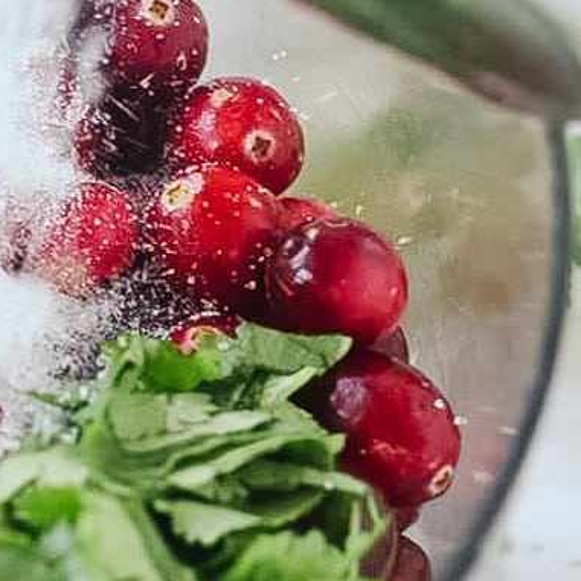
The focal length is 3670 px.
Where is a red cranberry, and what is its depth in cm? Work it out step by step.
Pixel: (388, 426)
Endpoints: (337, 365), (442, 490)
Size in pixels = √((442 - 337)² + (490 - 365)²) = 163 px
Real size ≈ 1.7 cm
Depth = focal length · real size / size in pixels = 3670 · 1.7 / 163 = 38.3 cm
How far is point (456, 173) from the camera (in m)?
0.404
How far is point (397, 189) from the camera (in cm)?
42.0
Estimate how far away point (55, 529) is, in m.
0.342
